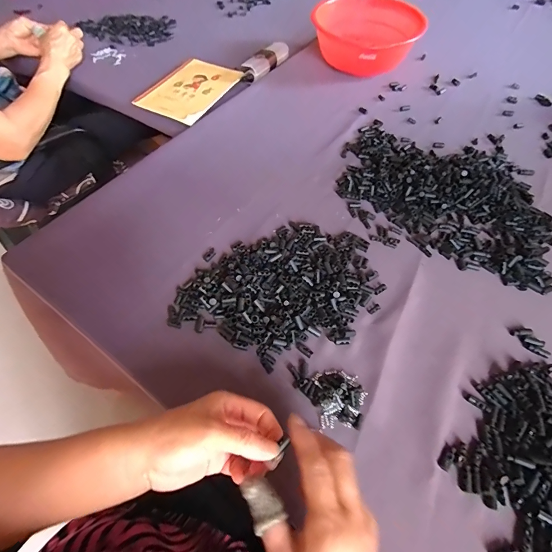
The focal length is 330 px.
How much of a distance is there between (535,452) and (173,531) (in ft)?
1.309

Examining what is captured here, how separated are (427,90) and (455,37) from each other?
0.307m

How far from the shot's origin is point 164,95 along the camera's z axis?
2.305 feet

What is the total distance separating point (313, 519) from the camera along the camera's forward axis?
22.6 centimetres

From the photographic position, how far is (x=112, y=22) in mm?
894

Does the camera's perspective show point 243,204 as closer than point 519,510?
No

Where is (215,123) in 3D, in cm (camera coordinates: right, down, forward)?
(-11.7, -29.3, 63.6)

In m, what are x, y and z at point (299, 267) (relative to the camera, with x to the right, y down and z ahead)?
(0.032, -0.011, 0.457)

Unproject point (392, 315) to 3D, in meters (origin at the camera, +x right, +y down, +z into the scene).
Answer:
(0.152, 0.052, 0.430)

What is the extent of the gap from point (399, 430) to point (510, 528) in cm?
12.7

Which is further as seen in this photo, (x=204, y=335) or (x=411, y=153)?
(x=411, y=153)

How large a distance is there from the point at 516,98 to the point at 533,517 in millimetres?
796

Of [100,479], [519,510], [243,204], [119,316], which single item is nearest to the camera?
[100,479]

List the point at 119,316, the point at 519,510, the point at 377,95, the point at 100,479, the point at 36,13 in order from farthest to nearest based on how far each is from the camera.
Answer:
the point at 36,13 > the point at 377,95 > the point at 119,316 > the point at 519,510 > the point at 100,479

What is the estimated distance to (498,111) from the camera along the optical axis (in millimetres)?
691

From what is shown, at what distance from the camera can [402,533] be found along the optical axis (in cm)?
31.7

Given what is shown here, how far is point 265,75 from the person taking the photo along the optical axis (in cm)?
74.6

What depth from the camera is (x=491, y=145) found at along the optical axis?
0.632 metres

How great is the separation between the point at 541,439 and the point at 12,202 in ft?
3.292

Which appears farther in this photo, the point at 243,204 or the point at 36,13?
the point at 36,13

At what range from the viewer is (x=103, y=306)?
0.441 meters

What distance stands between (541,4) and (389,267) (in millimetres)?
1197

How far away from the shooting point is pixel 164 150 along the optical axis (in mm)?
570
